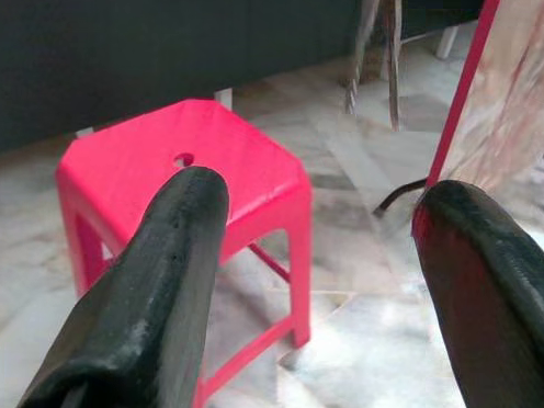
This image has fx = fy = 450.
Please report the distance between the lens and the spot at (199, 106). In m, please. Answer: 0.73 m.
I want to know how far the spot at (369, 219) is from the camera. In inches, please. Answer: 47 in.
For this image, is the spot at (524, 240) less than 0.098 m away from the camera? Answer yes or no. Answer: Yes.
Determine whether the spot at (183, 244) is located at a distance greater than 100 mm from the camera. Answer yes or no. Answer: No.
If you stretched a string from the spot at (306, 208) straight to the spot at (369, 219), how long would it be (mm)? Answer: 577 mm.
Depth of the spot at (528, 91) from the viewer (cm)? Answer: 82 cm.
